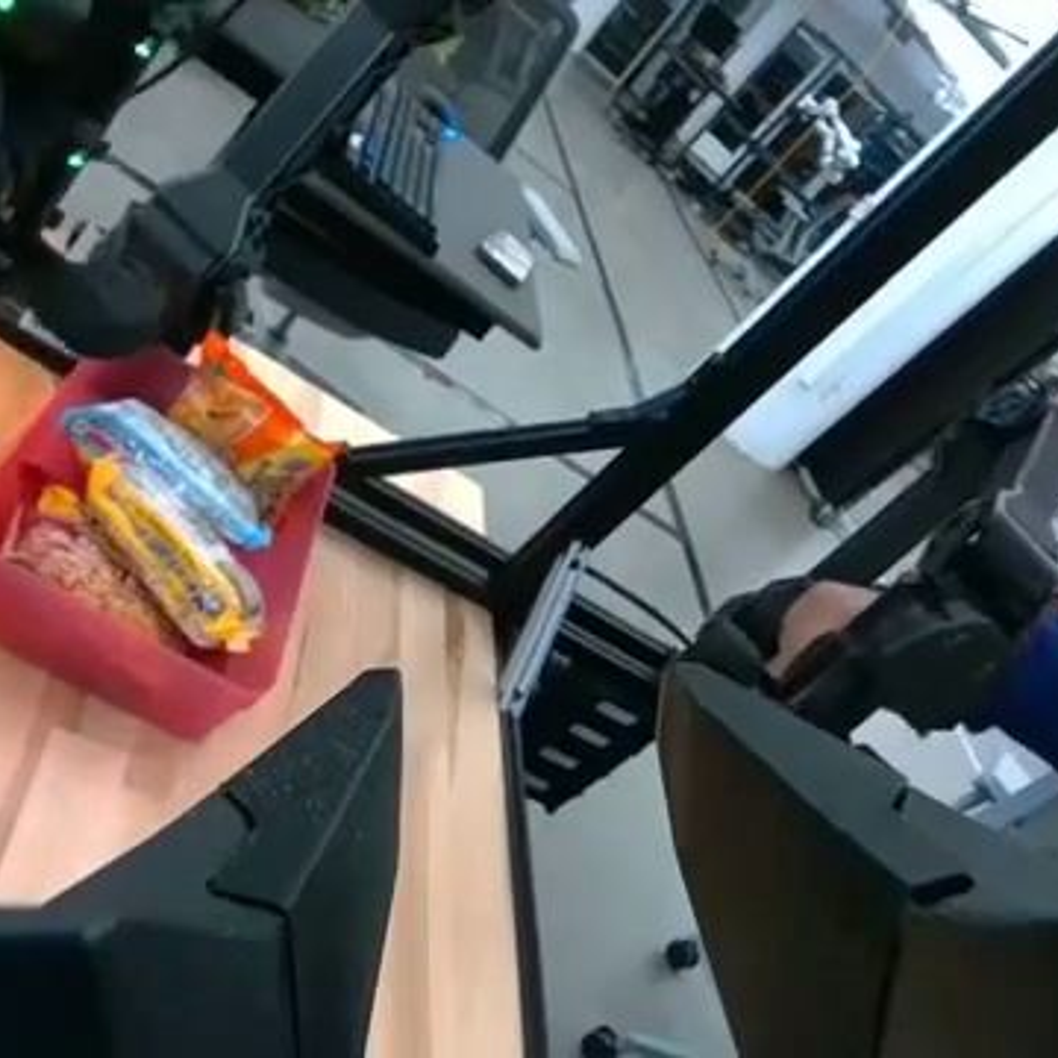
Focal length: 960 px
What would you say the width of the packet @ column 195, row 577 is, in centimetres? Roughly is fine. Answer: 5 cm
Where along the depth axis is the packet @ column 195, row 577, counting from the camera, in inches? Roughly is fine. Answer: 21 in
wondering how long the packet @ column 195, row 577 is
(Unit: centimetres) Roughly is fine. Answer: 14 cm
